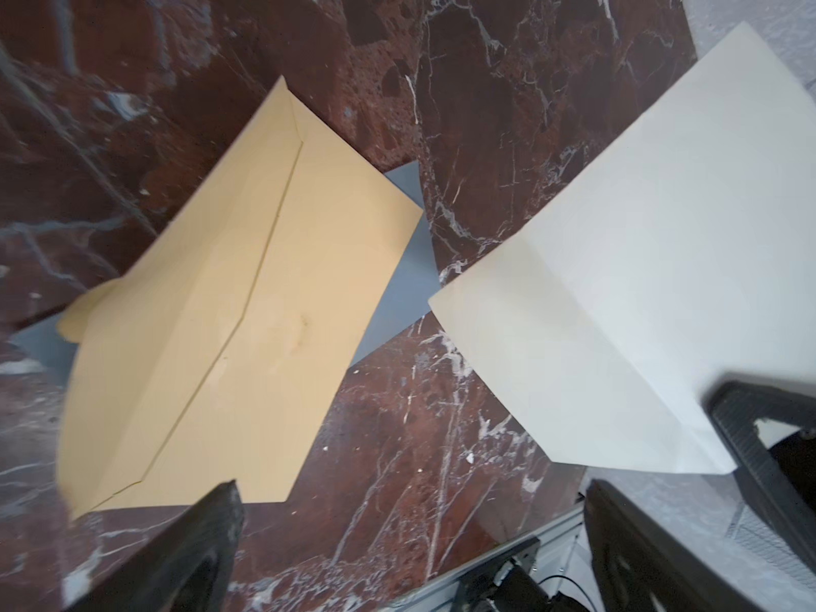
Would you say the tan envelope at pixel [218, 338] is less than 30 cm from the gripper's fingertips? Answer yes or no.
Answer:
yes
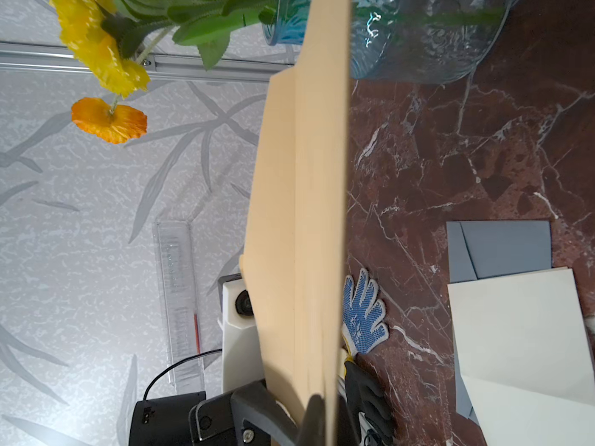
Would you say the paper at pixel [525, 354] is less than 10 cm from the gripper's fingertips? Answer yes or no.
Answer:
no
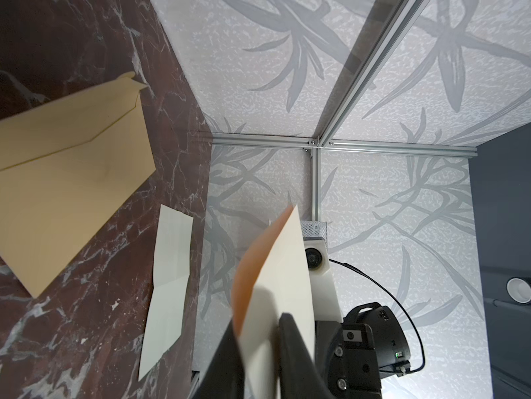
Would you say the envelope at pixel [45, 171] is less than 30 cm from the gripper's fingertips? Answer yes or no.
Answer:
yes
